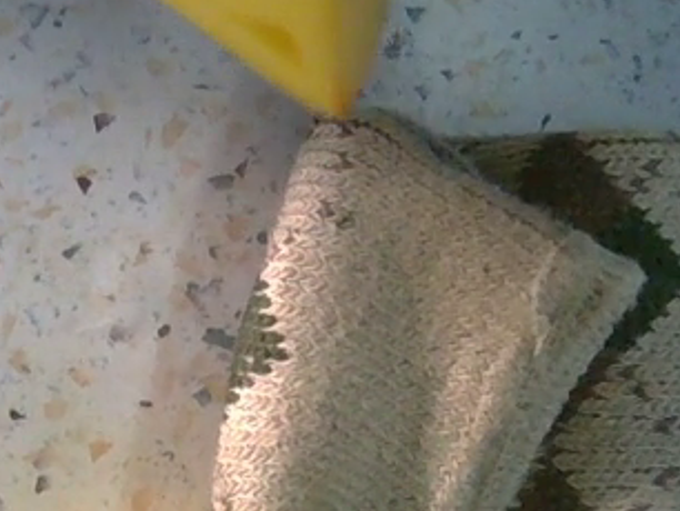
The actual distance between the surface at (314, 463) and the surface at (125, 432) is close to 2.5 centimetres.
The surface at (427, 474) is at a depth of 9.6 centimetres.
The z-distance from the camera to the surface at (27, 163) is 10.4 centimetres.
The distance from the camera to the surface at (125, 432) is 10.1 centimetres.
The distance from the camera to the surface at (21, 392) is 9.9 centimetres.
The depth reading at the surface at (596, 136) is 11.1 centimetres.
